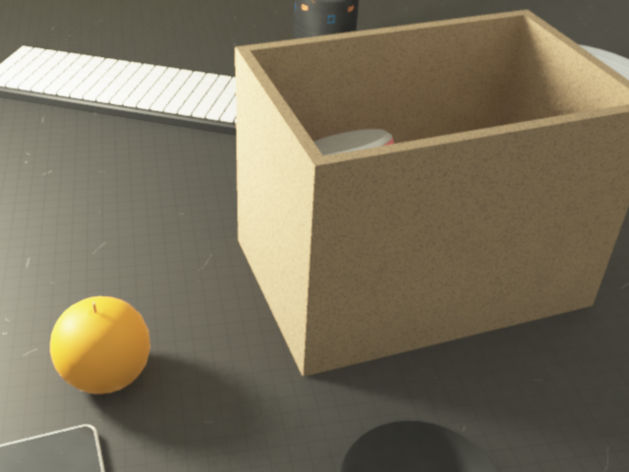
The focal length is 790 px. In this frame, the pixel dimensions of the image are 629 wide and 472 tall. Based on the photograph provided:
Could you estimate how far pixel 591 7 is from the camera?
54.38 inches

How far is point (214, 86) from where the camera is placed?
1.071m

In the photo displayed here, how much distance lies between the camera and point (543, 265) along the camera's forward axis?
0.721 meters

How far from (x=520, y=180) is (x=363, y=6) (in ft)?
2.588

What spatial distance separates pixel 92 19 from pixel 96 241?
580 millimetres

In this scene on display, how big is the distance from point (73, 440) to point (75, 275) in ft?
0.687

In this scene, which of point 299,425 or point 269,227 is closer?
point 299,425

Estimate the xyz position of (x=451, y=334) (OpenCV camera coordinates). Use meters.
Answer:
(0.125, 0.091, 0.735)

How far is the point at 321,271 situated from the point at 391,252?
0.060 m

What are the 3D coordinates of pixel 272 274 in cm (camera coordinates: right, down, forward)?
(-3.8, 3.6, 72.9)

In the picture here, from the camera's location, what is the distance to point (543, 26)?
2.510 feet

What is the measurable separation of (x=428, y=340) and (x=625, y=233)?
0.297 meters

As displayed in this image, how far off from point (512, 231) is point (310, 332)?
0.625ft

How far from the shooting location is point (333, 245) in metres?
0.613

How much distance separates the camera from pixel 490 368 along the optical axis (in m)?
0.715

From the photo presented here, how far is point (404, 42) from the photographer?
0.754m

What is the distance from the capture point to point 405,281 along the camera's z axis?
0.668 meters

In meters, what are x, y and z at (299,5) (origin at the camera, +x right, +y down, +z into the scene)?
(-0.021, -0.317, 1.092)

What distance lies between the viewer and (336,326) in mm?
672
